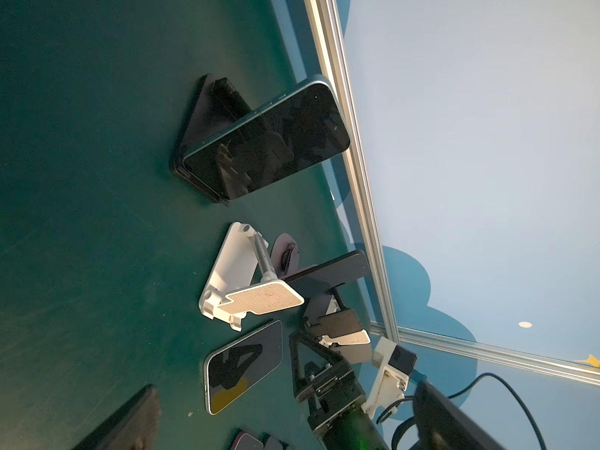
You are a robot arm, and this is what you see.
Input: If the black stand near (204, 116) were pushed directly toward the centre of the photo, which way would it move in the image, left or right?
Output: Right
Input: Does a rightward nudge carry the black stand near (204, 116) away from the centre or toward the centre of the image?
Output: Toward the centre
